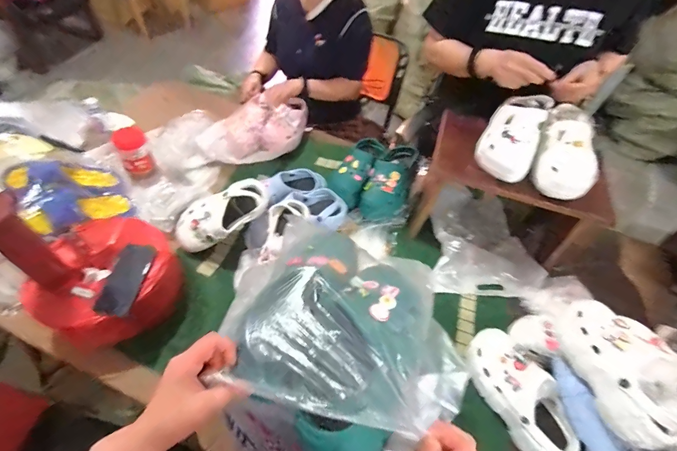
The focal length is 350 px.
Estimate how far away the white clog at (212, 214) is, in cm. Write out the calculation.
Edges: (176, 240), (265, 186)
Physical size ≈ 27.6 cm
Apparent size = √((265 − 176)² + (240 − 186)²) = 104 px
Depth = focal length × physical size / apparent size = 350 × 27.6 / 104 = 92.9 cm
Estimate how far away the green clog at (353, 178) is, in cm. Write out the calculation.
Edges: (382, 143), (348, 208)
Physical size ≈ 22.8 cm
Apparent size = √((382 − 348)² + (208 − 143)²) = 73 px
Depth = focal length × physical size / apparent size = 350 × 22.8 / 73 = 109.3 cm
